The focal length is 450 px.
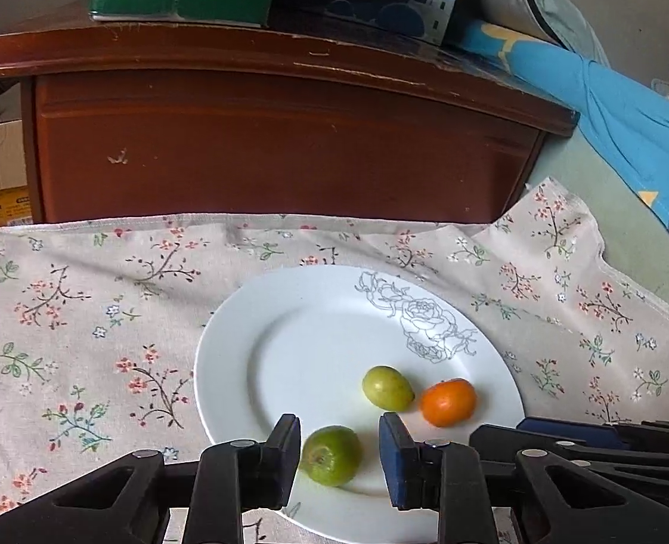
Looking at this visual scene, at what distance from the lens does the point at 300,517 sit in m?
0.18

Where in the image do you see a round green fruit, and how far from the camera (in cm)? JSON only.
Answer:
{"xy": [331, 455], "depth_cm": 18.9}

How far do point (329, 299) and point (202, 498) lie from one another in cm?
23.7

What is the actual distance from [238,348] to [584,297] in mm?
305

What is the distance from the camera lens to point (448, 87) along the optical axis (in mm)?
315

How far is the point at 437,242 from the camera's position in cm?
41.4

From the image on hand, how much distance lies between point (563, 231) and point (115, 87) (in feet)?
1.28

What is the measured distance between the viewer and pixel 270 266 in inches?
12.59

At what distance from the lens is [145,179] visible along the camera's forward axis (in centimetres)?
30.1

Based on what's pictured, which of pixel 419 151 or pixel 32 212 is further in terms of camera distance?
pixel 419 151

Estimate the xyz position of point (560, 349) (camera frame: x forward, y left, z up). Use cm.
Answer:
(34.0, -19.2, -6.2)

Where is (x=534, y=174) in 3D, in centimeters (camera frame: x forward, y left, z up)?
(43.4, -21.2, 10.8)

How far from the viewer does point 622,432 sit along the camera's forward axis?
0.16 metres

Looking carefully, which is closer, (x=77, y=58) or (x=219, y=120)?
(x=77, y=58)

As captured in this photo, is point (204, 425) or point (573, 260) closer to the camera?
point (204, 425)

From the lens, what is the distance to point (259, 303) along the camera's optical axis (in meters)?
0.28

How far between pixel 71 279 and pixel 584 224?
1.401 feet

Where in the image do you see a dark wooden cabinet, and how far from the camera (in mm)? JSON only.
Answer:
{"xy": [281, 143], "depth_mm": 321}

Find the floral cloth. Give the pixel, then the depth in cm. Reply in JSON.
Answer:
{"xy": [42, 323], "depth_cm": 24.0}

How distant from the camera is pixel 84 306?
10.19 inches
